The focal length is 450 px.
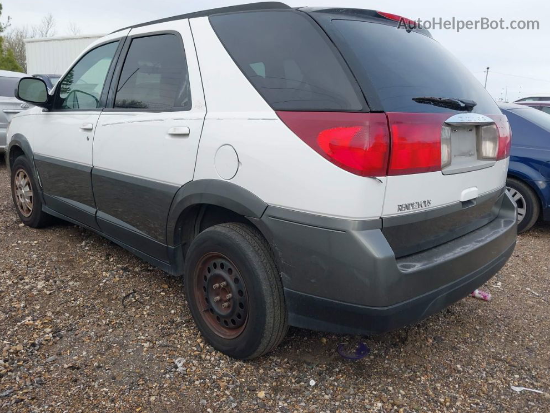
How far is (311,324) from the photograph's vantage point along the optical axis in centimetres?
211

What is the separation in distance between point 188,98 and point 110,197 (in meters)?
1.04

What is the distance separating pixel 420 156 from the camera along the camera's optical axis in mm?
1973

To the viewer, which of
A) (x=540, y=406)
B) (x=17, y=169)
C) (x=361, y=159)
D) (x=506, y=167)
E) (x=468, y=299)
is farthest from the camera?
(x=17, y=169)

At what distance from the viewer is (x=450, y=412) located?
215cm

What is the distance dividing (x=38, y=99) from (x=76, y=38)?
1558 cm

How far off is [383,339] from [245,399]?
98 cm

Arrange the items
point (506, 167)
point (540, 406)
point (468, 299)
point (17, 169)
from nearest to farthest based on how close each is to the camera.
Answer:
point (540, 406), point (506, 167), point (468, 299), point (17, 169)

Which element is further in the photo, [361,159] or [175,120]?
[175,120]

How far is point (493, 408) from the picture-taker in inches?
85.8

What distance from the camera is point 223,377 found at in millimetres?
2336

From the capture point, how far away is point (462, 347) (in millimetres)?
2701

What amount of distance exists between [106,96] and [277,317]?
2.10m

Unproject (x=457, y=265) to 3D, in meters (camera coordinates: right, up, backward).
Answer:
(0.89, -0.29, -2.18)

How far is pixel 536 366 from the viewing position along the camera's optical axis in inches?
101

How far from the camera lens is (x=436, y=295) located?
82.2 inches

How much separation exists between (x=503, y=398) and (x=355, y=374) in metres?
0.74

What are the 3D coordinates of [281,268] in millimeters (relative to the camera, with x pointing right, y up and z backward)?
(32, -290, -2109)

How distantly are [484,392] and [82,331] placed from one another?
7.55 ft

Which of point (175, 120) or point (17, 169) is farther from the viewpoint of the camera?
point (17, 169)

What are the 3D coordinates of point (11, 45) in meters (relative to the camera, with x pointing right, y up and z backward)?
(-22.13, 13.46, -37.61)

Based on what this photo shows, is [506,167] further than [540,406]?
Yes

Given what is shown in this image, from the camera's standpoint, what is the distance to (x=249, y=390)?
225cm
